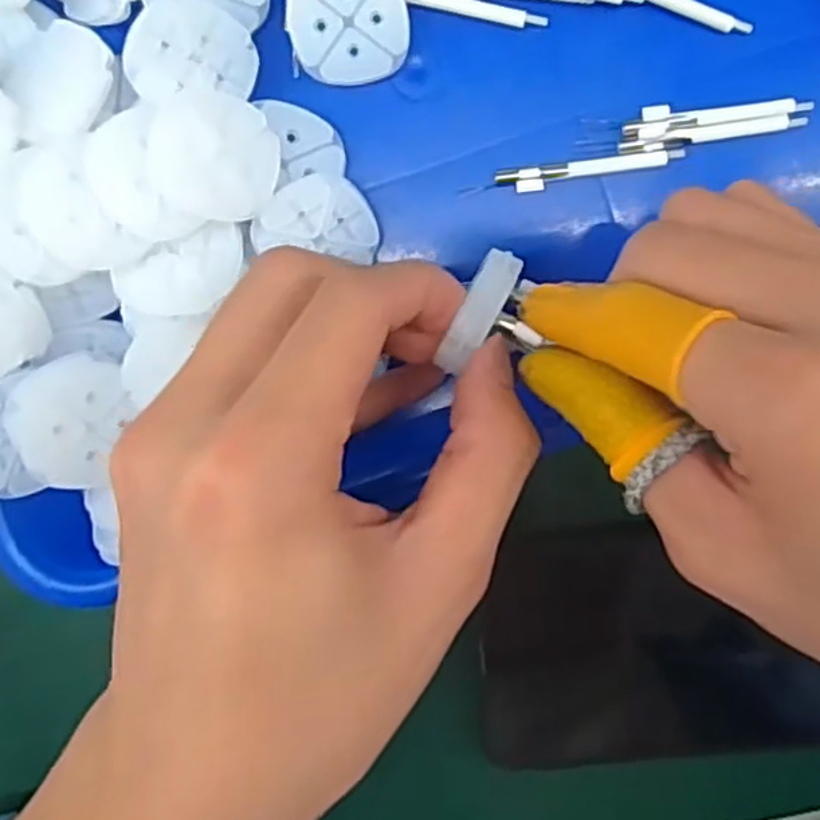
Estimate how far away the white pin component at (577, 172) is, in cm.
26.4
